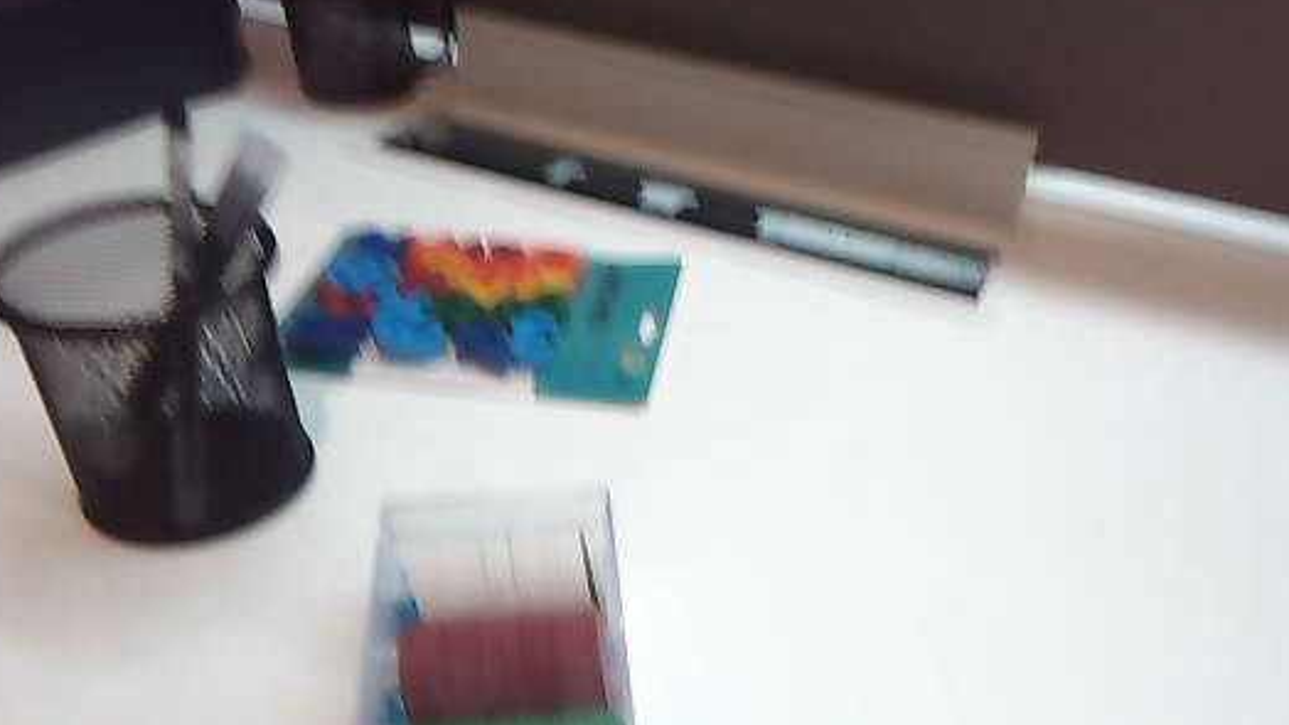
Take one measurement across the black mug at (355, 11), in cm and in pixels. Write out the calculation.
Real size ~ 10.1 cm
Edges: (286, 11), (453, 11)
Size in pixels = 453 - 286 = 167 px
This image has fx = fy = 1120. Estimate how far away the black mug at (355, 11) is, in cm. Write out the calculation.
Depth = focal length * real size / size in pixels = 1120 * 10.1 / 167 = 67.7 cm
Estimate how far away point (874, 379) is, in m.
0.510
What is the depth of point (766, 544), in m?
0.421
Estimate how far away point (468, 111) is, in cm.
71.6
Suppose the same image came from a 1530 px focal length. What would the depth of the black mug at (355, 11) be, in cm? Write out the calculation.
Depth = focal length * real size / size in pixels = 1530 * 10.1 / 167 = 92.5 cm
